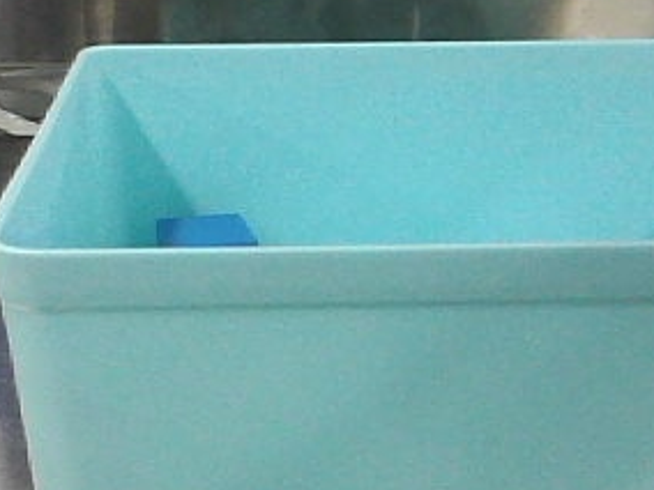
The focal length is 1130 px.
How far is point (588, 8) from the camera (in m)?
0.690
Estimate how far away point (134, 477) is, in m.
0.275
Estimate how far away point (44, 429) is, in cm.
26.9
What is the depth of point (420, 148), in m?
0.475
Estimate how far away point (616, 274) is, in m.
0.251
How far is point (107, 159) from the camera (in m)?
0.476
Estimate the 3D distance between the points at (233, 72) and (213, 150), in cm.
3.4
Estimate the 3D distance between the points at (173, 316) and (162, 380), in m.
0.017
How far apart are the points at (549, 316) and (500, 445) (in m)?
0.035
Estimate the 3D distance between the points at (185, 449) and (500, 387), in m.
0.076
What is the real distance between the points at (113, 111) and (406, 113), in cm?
12.2
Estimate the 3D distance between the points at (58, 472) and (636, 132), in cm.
31.6
